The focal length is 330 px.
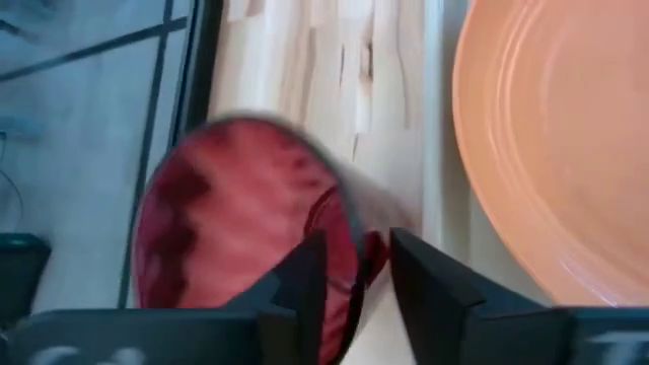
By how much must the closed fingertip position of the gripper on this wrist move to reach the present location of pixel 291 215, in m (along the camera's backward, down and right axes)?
(-0.031, -0.006, -0.026)

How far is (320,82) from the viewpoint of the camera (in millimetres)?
231

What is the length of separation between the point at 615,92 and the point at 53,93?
328.9 cm

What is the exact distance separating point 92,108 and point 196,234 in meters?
2.630

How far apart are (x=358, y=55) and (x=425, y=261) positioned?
0.176 meters

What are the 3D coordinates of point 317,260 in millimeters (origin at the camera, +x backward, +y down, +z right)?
(-82, 19, -2)

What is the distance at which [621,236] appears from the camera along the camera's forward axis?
0.430ft

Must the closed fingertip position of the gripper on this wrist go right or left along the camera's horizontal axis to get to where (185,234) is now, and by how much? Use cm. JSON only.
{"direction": "left", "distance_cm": 6.3}

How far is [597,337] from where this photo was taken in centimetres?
3.6

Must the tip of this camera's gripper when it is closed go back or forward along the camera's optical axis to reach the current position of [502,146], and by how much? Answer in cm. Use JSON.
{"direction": "forward", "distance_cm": 3.5}

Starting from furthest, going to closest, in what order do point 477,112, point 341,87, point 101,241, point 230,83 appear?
1. point 101,241
2. point 230,83
3. point 341,87
4. point 477,112

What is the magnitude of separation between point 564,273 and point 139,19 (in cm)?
260.3

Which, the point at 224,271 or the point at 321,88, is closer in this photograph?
the point at 224,271

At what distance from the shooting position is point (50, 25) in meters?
2.624

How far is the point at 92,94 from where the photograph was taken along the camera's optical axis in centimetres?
222.2

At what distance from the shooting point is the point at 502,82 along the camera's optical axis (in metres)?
0.150

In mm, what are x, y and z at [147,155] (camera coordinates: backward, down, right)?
(-1843, -171, -1018)

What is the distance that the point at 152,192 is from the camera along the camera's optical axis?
114 millimetres

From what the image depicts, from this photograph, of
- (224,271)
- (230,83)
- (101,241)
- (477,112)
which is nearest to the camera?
(224,271)

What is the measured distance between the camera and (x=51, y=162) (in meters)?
2.322

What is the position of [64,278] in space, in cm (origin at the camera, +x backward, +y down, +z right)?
(-205.1, 58.4, -166.4)

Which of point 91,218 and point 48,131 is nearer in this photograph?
point 91,218

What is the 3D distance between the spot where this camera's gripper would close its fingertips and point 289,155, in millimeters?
43

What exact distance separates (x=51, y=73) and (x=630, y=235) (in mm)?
3457

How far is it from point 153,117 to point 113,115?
16.26 inches

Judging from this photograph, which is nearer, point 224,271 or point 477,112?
point 224,271

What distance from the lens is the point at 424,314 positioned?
0.252 ft
